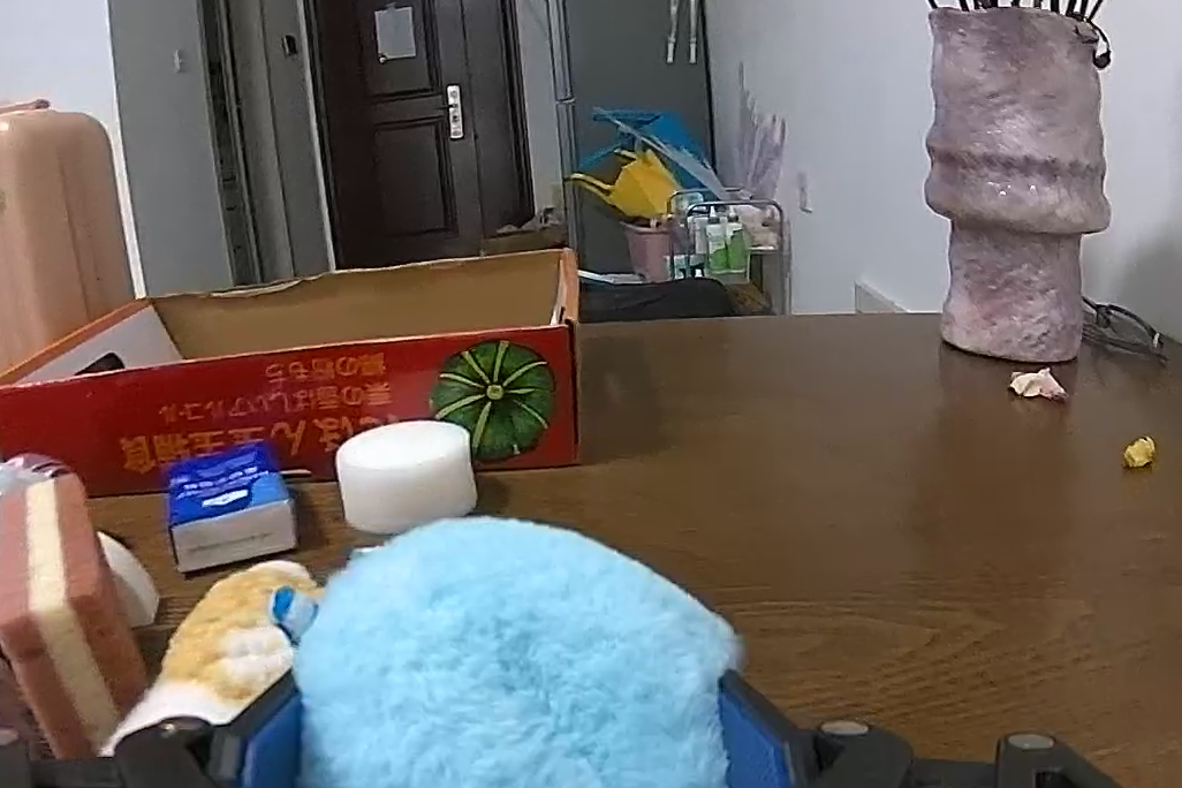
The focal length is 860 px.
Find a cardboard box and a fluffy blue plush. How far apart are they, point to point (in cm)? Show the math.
Cardboard box: pixel (297, 365), depth ≈ 39.8 cm
Fluffy blue plush: pixel (509, 698), depth ≈ 12.2 cm
Offset across the image ≈ 13.5 cm
Depth offset = 39.8 - 12.2 = 27.6 cm
Distance = √(offset across the image² + depth offset²) = √(13.5² + 27.6²) = 30.7 cm
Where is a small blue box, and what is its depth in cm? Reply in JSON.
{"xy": [227, 506], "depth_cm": 34.7}
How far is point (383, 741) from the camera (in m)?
0.116
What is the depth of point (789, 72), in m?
1.784
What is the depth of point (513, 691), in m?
0.123
